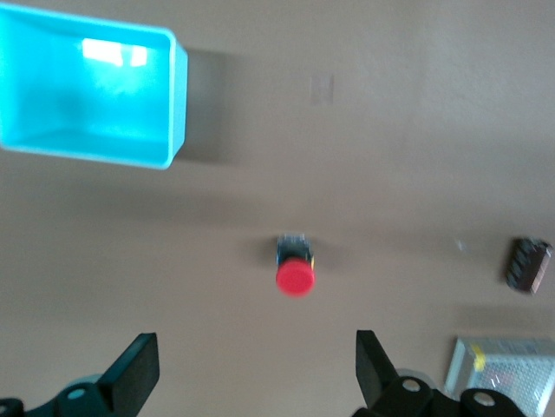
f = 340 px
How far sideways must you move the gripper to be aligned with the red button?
1.0in to the right

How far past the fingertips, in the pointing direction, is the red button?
~6.8in

